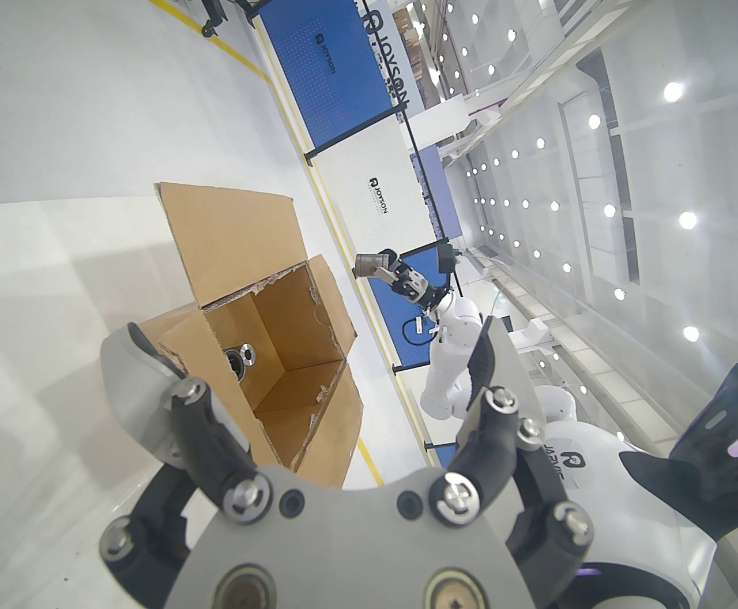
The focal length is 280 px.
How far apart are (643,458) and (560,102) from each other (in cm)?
678.3

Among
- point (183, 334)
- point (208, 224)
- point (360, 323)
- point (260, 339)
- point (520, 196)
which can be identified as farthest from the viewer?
point (520, 196)

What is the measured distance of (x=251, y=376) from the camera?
531 mm

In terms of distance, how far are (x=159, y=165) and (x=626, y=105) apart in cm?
593.6

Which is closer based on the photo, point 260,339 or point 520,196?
point 260,339

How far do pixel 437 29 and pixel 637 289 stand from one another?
707.7 cm

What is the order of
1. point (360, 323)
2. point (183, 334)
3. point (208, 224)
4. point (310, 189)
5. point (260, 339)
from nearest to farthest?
point (183, 334) < point (208, 224) < point (260, 339) < point (310, 189) < point (360, 323)

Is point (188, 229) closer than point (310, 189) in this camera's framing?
Yes

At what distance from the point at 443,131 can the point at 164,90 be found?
16.981ft

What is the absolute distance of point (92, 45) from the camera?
1001 mm

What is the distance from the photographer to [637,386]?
184.40 inches

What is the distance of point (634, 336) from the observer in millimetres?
4832

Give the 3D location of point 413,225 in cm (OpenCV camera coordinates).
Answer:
(66.2, -91.9, 300.7)

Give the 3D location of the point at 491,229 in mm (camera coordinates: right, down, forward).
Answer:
(3818, -2193, 7515)

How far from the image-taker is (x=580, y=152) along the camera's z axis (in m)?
4.721

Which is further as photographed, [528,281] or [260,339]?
[528,281]

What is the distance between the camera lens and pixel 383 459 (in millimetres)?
2757

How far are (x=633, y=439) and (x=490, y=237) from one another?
5.414 m

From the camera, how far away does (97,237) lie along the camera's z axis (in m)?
0.338

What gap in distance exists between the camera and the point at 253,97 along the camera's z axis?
227.4cm

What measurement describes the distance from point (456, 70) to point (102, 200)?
8.644 meters

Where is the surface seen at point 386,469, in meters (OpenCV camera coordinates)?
(0.339, 1.614, 2.757)

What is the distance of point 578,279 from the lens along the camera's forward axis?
19.164 ft
